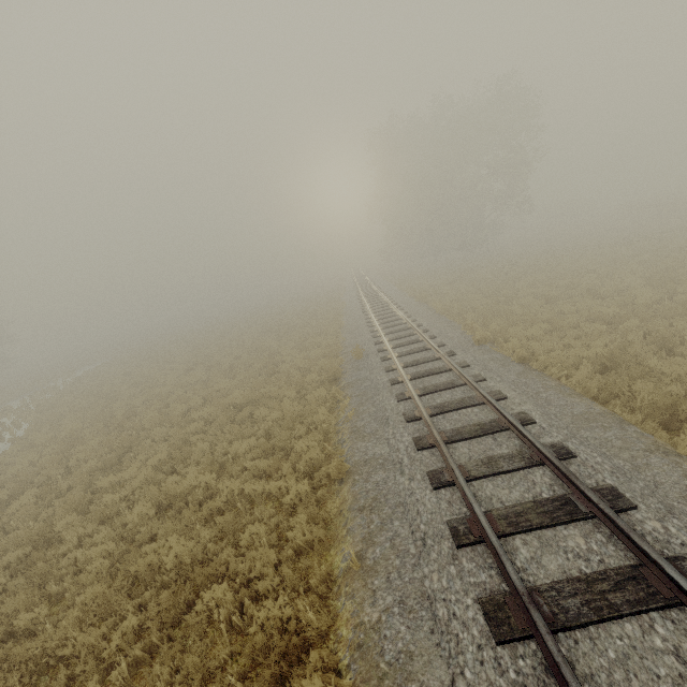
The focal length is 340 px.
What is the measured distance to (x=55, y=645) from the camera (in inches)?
215

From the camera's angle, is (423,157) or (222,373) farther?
(423,157)

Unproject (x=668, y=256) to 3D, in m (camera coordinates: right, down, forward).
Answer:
(18.05, -4.86, 19.09)

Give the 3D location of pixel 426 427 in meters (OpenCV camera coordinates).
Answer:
(1.92, 1.95, 7.94)

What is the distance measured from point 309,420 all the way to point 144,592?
18.3 ft

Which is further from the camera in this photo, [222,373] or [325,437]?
[222,373]

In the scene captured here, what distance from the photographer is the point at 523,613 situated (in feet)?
12.4

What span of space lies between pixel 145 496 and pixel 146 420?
532cm

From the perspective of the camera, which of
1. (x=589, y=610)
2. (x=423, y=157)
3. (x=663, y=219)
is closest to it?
(x=589, y=610)

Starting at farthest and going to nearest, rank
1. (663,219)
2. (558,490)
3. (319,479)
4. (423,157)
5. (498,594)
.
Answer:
(423,157) > (663,219) > (319,479) > (558,490) > (498,594)

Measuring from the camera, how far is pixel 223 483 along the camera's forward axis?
8.02 m

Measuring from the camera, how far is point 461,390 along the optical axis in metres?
9.27

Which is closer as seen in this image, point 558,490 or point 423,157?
point 558,490

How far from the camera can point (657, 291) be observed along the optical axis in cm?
1374

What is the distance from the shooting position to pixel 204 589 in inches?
211

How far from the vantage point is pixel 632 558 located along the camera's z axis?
4098 millimetres

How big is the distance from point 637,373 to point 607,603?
6.46 meters

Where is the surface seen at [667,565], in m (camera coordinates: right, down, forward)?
(3.51, 2.40, 3.72)

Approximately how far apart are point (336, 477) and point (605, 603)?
4.83m

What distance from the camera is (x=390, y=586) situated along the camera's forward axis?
4699 mm

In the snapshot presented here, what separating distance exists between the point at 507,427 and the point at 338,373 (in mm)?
7543
